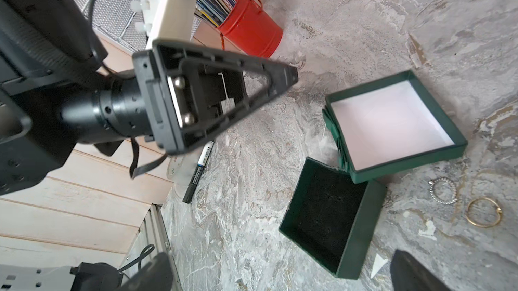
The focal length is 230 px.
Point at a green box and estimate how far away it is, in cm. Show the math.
Location: (333, 213)
Opposite edges: (289, 205), (372, 235)
Size in the image = sqrt((372 - 289)**2 + (235 - 205)**2) = 88 px
Actual size ~ 8.7 cm
Distance from the camera = focal length * actual size / size in the image = 230 * 8.7 / 88 = 22.7 cm
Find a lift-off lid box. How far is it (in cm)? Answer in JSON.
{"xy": [394, 132], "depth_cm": 19.5}
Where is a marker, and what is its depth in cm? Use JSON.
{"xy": [186, 200], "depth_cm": 50.1}
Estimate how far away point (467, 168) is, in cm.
17.6
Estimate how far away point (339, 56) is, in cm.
34.0
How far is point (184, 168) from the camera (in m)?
0.52
